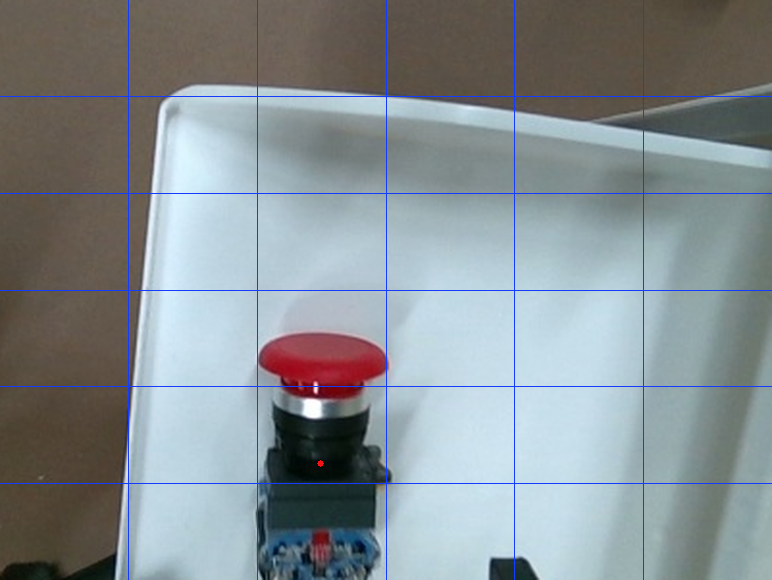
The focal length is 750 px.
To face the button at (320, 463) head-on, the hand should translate 12 millimeters right and 3 millimeters up.
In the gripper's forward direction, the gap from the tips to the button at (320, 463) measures 65 millimeters.
